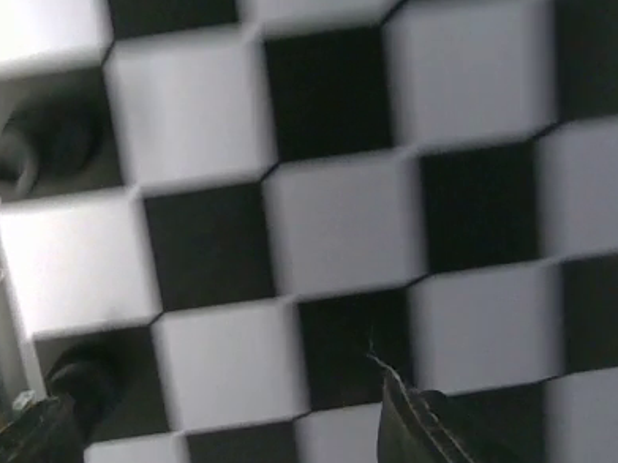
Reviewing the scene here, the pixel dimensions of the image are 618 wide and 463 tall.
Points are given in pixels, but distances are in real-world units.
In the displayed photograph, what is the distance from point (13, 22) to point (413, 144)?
3.64 inches

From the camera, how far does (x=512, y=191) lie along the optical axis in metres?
0.164

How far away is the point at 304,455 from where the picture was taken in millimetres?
177

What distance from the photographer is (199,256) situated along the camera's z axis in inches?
6.22

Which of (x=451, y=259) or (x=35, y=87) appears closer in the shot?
(x=35, y=87)

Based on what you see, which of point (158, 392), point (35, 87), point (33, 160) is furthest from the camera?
point (158, 392)

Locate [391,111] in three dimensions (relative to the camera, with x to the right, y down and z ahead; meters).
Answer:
(0.018, -0.027, 0.154)

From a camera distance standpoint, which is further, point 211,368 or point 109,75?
point 211,368

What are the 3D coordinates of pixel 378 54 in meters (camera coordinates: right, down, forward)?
(0.015, -0.039, 0.150)

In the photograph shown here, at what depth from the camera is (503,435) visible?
0.599 ft

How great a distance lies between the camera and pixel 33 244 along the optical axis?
0.498 ft

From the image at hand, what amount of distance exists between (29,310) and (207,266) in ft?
0.144

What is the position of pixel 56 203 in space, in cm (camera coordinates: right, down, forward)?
(-5.8, -0.6, 15.0)

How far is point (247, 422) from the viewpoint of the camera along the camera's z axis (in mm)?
172

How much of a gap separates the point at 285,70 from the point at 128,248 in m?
0.054

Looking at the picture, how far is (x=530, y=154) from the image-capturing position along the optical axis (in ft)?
0.531

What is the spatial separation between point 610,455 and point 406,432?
0.411ft

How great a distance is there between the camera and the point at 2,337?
157mm

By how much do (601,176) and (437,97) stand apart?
4.4 centimetres

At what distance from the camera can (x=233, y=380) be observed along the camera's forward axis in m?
0.168

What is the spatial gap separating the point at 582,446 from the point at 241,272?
10.1 centimetres

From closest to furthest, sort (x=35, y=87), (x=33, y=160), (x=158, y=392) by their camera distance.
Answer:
(x=33, y=160), (x=35, y=87), (x=158, y=392)

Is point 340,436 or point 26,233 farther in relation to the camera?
point 340,436
